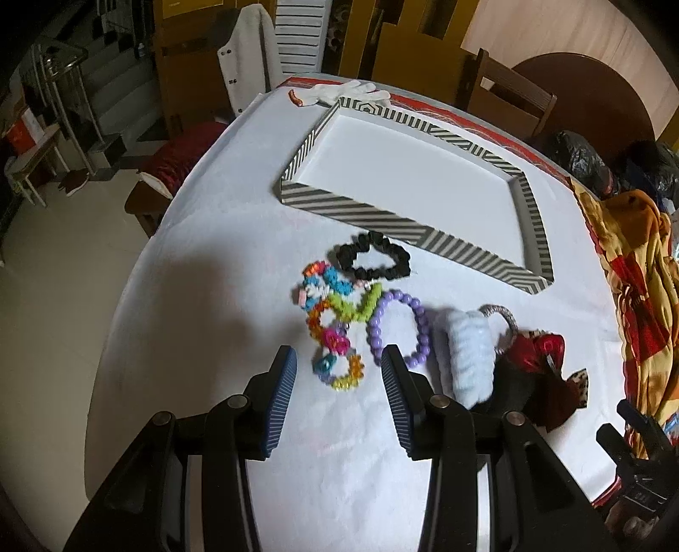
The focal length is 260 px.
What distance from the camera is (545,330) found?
249mm

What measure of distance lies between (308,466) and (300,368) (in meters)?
0.080

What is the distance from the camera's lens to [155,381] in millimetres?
168

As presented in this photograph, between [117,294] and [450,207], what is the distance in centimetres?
130.9

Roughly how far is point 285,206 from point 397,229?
0.117 m

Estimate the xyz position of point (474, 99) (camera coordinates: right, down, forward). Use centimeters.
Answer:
(47.9, -66.3, 66.6)

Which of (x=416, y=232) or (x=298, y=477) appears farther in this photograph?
(x=416, y=232)

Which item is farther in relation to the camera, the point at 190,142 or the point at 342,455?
the point at 190,142

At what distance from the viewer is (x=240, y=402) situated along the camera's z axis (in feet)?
0.244

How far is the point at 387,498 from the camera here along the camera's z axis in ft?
0.518

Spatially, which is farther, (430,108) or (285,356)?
(430,108)

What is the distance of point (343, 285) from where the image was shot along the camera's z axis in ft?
0.740

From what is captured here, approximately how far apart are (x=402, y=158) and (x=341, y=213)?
0.511 feet

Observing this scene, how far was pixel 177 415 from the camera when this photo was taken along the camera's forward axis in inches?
6.35

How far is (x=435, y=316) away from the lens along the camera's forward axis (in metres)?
0.232

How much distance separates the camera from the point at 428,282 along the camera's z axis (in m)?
0.247

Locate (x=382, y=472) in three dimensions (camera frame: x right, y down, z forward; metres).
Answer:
(0.034, 0.150, 0.168)

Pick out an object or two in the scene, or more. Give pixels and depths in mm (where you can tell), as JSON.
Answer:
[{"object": "striped tray", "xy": [408, 224], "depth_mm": 236}, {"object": "colourful bracelets", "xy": [335, 336]}]
